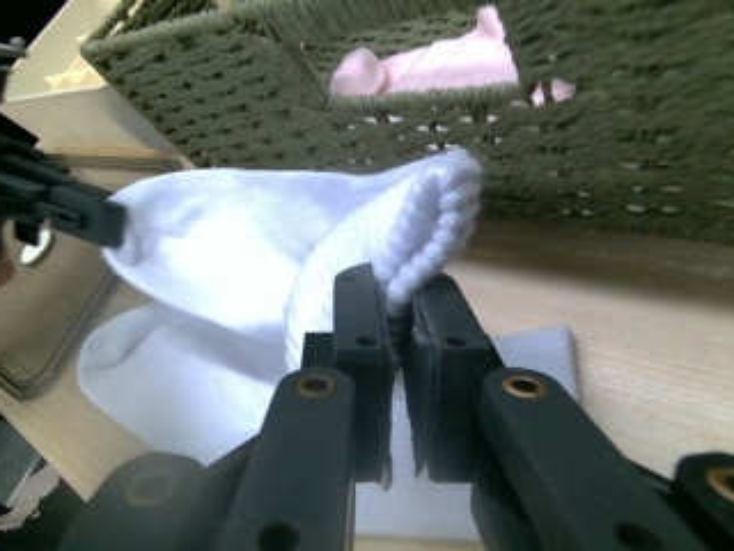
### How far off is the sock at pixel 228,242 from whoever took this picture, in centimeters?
Looking through the camera, the sock at pixel 228,242 is about 22.1cm away.

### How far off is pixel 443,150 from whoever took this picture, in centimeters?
Looking through the camera, pixel 443,150 is about 19.9cm away.

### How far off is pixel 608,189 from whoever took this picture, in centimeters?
Looking through the camera, pixel 608,189 is about 17.6cm away.

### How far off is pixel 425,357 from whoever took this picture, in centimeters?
Looking through the camera, pixel 425,357 is about 8.4cm away.

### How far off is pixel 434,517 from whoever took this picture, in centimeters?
Looking through the camera, pixel 434,517 is about 17.4cm away.

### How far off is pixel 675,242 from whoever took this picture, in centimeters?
Looking through the camera, pixel 675,242 is about 18.4cm away.

